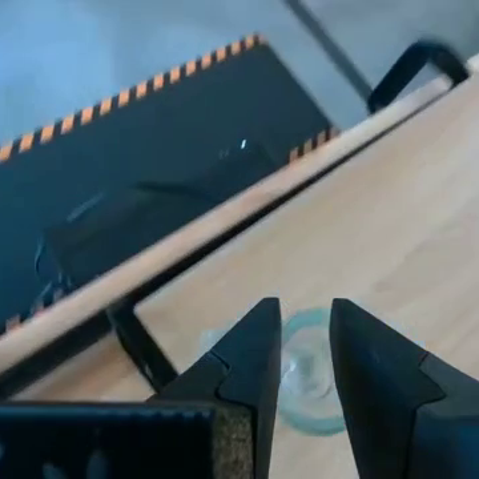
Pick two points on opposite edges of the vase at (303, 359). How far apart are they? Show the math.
Real size: about 7.1 cm
Edge pixels: (297, 311), (313, 434)
Size in the image = sqrt((313 - 297)^2 + (434 - 311)^2) = 124 px
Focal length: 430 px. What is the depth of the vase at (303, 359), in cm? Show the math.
Depth = focal length * real size / size in the image = 430 * 7.1 / 124 = 24.6 cm
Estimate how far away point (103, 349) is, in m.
0.366
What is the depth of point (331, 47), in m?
1.689
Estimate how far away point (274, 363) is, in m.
0.076
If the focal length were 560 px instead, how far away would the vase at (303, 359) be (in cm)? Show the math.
Depth = focal length * real size / size in the image = 560 * 7.1 / 124 = 32.1 cm
